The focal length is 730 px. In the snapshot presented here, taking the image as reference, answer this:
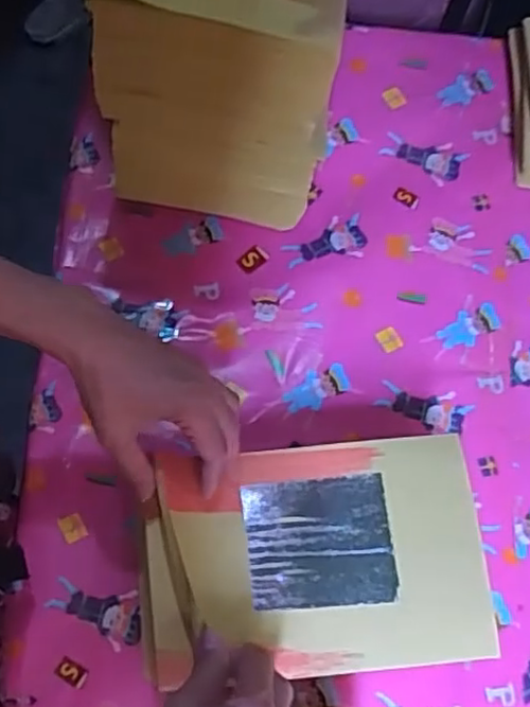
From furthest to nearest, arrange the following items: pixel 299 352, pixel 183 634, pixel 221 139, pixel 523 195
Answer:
pixel 523 195
pixel 299 352
pixel 221 139
pixel 183 634

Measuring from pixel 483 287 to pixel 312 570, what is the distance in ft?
1.027

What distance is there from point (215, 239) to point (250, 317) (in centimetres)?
8.1

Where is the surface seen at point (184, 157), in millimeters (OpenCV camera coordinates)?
(-66, -154, 582)

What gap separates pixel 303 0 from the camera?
0.479 meters

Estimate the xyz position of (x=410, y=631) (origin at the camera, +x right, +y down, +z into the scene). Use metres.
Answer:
(0.097, 0.189, 0.495)

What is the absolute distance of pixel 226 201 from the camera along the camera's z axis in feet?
2.050

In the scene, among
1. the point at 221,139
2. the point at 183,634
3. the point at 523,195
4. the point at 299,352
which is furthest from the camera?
the point at 523,195

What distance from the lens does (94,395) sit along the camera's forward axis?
1.453 ft

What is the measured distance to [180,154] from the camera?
58.0cm

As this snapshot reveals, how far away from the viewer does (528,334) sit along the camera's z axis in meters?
0.667

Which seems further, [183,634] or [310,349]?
[310,349]

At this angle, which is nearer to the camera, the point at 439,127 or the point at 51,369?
the point at 51,369

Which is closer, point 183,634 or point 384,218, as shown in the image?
point 183,634

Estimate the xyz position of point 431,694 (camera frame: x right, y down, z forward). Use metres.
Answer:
(0.125, 0.260, 0.553)

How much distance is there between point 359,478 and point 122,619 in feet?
0.693

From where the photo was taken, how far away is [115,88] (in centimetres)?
52.4

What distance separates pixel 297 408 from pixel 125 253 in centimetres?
20.6

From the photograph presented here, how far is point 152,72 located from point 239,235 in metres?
0.191

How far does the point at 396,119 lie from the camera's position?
0.729 meters

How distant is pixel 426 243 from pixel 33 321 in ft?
1.309

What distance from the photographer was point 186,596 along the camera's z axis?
0.465 metres

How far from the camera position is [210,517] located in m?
0.500
